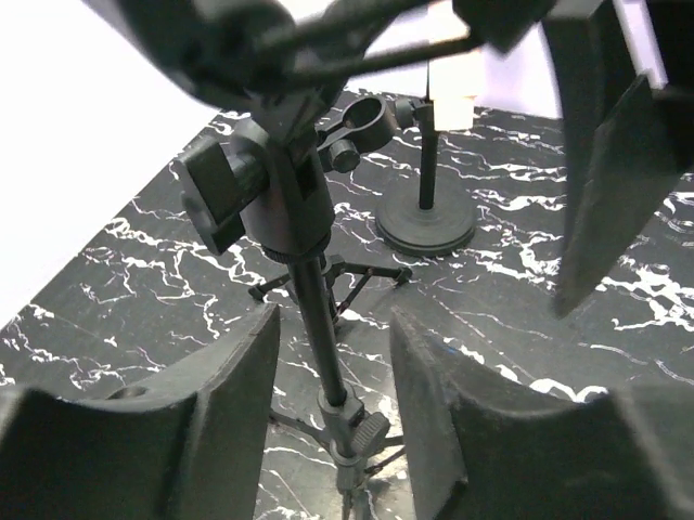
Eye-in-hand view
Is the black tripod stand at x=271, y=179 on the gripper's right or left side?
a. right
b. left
b
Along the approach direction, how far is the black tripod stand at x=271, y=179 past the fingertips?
1.6 cm.
